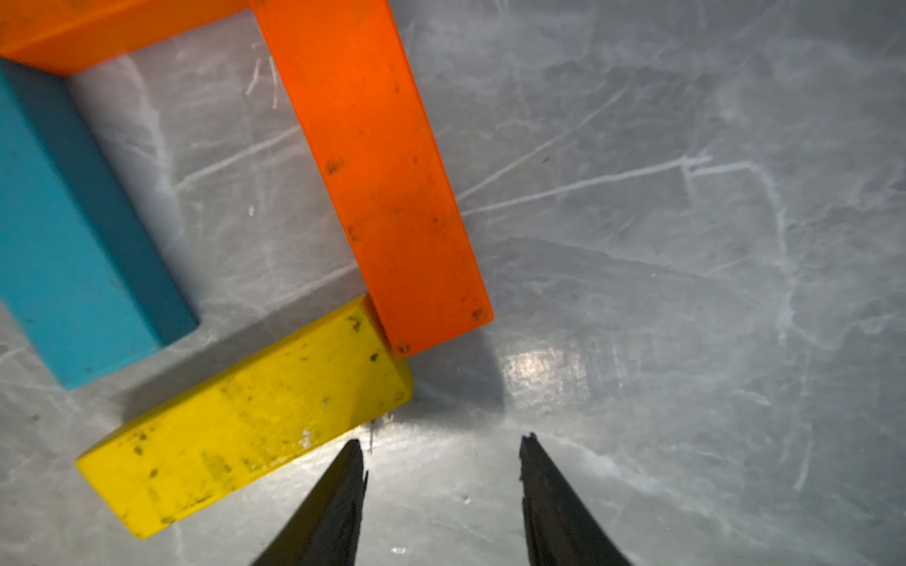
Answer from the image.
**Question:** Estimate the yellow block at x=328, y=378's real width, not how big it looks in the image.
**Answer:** 3.1 cm

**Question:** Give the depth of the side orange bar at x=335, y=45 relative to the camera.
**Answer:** 7.4 cm

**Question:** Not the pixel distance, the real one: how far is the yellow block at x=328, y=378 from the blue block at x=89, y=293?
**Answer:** 6.2 cm

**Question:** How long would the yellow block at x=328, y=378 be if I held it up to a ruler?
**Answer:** 9.4 cm

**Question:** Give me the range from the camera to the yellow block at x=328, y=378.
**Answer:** 9.0 cm

